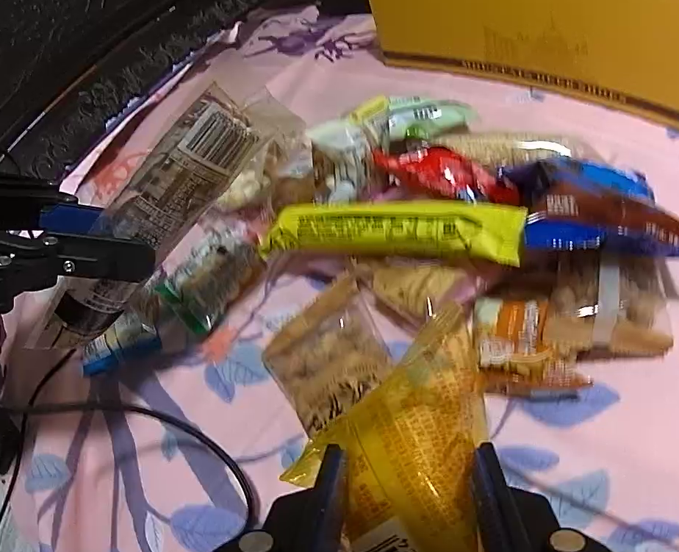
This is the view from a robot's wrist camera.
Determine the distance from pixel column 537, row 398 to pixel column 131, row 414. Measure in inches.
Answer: 9.3 in.
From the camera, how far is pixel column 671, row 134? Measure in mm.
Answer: 258 mm.
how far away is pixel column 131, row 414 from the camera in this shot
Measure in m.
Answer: 0.255 m.
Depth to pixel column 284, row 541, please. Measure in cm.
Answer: 7.5 cm.
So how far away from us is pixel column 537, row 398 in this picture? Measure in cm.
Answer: 18.2 cm.
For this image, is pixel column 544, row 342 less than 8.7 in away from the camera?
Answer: Yes.
